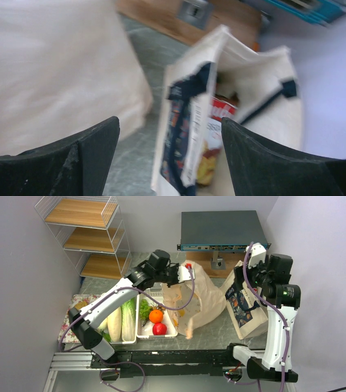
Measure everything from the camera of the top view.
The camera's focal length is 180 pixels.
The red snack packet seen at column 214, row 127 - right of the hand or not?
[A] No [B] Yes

B

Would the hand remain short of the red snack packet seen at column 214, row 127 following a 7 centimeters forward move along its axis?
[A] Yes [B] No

A

